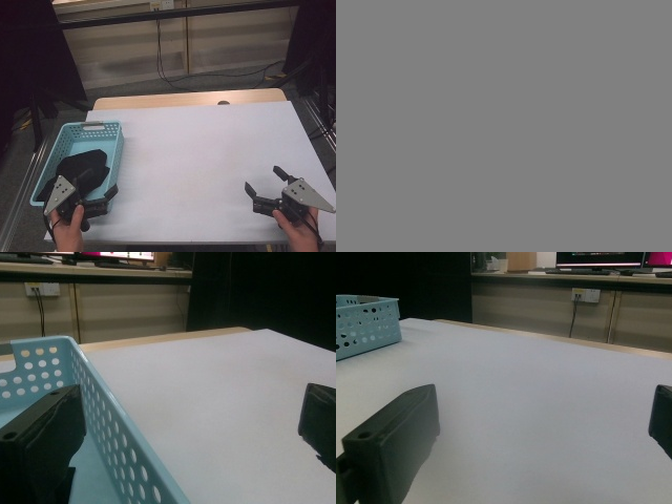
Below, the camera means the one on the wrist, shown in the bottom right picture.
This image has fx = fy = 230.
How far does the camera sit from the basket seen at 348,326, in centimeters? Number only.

40.3

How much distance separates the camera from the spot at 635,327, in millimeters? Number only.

1321

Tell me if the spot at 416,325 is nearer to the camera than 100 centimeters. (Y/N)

Y

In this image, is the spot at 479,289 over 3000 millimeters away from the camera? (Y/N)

N

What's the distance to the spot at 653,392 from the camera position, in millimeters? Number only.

278

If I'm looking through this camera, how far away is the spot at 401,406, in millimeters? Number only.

75

